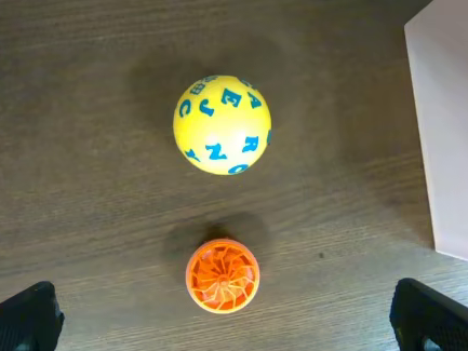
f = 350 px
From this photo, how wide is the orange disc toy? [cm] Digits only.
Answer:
5
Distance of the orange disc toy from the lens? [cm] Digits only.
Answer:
24
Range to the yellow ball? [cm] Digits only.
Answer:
21
